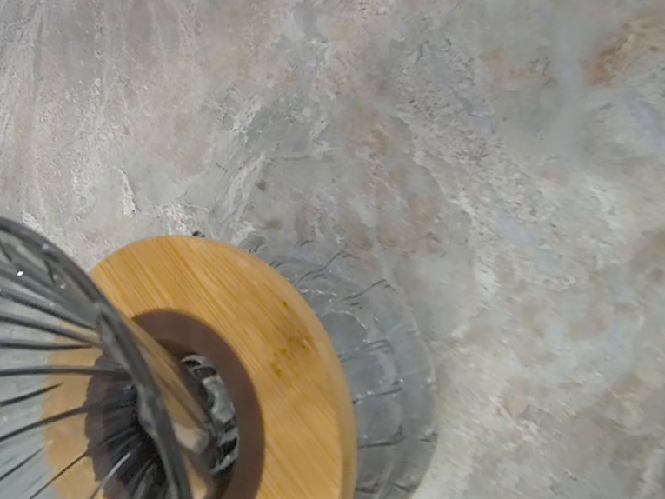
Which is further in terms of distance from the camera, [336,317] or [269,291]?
[336,317]

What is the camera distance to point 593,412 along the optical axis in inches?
9.00

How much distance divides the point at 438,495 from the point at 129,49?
0.804 feet

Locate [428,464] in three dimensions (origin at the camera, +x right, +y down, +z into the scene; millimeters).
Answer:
(33, 77, 246)

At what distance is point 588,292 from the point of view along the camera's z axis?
0.23 m

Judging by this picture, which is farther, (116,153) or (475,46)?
(116,153)

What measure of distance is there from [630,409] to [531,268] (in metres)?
0.05

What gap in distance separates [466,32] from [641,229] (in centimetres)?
8.9

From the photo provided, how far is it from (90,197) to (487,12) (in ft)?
0.69

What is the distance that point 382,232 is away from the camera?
25.2cm

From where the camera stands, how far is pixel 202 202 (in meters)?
0.28

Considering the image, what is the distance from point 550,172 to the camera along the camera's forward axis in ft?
0.76

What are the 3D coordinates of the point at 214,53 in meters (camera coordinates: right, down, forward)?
(-0.060, -0.091, 0.279)

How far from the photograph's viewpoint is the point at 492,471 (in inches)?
9.39

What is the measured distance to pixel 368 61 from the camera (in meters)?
0.25

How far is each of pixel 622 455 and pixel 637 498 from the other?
0.041 ft

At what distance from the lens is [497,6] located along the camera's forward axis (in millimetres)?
238

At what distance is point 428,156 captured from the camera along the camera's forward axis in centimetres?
24.6

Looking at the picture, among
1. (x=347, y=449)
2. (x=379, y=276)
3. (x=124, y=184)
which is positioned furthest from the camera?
(x=124, y=184)

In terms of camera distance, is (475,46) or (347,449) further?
(475,46)

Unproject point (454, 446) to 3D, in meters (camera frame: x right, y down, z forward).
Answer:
(0.042, 0.069, 0.243)

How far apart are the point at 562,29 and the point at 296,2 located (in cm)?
10.7

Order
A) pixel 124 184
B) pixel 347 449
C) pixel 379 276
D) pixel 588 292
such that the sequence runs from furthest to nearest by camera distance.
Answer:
pixel 124 184 → pixel 379 276 → pixel 588 292 → pixel 347 449
